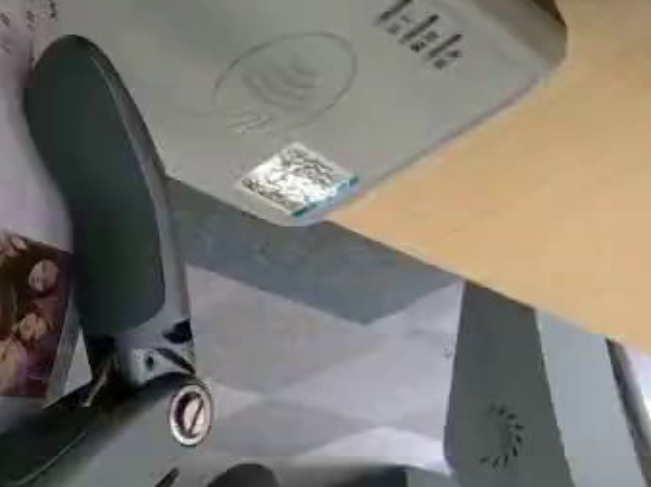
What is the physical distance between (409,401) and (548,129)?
234.8 cm

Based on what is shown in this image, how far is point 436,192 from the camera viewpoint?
0.278 metres

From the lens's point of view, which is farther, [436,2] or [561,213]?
[561,213]

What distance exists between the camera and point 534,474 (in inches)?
48.34

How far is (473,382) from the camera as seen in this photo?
4.396 ft

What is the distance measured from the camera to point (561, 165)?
276mm

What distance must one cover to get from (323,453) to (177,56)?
282.9 centimetres

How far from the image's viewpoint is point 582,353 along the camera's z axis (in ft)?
4.579

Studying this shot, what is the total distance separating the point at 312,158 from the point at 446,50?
0.042 metres

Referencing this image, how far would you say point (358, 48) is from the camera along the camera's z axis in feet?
0.579

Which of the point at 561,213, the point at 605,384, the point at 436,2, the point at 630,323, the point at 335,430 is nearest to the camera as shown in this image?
the point at 436,2

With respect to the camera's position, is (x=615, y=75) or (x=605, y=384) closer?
(x=615, y=75)

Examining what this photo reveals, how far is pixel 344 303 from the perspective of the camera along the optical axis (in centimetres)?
193.6

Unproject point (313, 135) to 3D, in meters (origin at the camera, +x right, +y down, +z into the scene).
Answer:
(-0.004, -0.025, 0.199)

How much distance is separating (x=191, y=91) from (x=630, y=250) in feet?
0.675

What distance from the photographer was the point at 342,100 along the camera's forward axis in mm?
190

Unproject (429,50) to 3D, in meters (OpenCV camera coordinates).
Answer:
(0.020, -0.039, 0.181)

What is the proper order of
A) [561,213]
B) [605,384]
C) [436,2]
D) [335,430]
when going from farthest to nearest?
[335,430], [605,384], [561,213], [436,2]

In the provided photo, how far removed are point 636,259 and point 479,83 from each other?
170 millimetres

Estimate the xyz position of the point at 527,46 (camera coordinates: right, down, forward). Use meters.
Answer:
(0.040, -0.040, 0.186)

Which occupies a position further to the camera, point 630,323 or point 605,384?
point 605,384

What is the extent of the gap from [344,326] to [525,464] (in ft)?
2.774

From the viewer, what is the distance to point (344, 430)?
272.9cm
